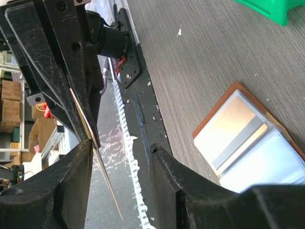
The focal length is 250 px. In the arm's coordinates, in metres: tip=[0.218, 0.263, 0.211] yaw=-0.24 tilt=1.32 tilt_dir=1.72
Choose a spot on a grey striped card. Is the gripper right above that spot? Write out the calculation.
Grey striped card: at (227, 130)
Spot straight below the gripper: (273, 156)
Error right in the image: about -0.053 m
Error up in the image: about 0.035 m
Image right, in the arm's axes = (cos(yaw), sin(yaw)) = (cos(-0.24), sin(-0.24)) = (0.971, -0.238)
Image up, in the arm's axes = (-sin(yaw), cos(yaw)) = (0.238, 0.971)
Move = error right * image right + error up * image up = -0.053 * (0.971, -0.238) + 0.035 * (0.238, 0.971) = (-0.043, 0.047) m
New position = tip + move = (0.218, 0.263) + (-0.043, 0.047) = (0.175, 0.310) m
Distance to move = sqrt((-0.043)^2 + 0.047^2) = 0.064 m
Lined up (within 0.02 m)? 0.064 >= 0.02, so no
